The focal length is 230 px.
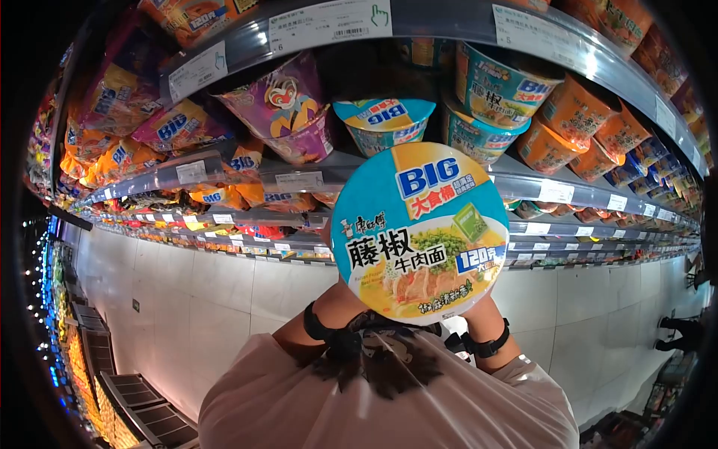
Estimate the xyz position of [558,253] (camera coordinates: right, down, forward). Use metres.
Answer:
(1.159, 0.159, 1.051)

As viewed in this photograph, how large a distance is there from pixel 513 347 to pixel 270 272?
63.90 inches

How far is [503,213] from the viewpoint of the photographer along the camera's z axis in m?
0.17

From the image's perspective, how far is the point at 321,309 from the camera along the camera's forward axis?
320 mm

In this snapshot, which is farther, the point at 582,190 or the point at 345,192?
the point at 582,190

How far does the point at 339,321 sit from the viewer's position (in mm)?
314

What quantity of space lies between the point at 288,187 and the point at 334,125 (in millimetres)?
146

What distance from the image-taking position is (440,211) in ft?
0.57

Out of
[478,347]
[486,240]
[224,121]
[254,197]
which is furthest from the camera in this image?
[254,197]

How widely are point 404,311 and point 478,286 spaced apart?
65mm

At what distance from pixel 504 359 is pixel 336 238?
361 mm

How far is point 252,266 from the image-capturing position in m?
1.58

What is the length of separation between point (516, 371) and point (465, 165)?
35.6 cm

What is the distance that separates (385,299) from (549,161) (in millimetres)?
354

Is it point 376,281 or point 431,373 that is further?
point 431,373

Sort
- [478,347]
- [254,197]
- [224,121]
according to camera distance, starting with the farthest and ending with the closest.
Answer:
[254,197]
[478,347]
[224,121]

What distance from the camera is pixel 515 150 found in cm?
32.2

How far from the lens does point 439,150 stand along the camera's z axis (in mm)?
175

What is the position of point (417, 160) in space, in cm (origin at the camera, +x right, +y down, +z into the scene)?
(3.8, -5.4, 17.5)

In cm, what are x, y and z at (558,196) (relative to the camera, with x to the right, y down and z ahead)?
(37.4, -6.3, 33.8)

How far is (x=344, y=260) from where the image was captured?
17.5 cm

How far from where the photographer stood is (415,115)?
0.876 ft
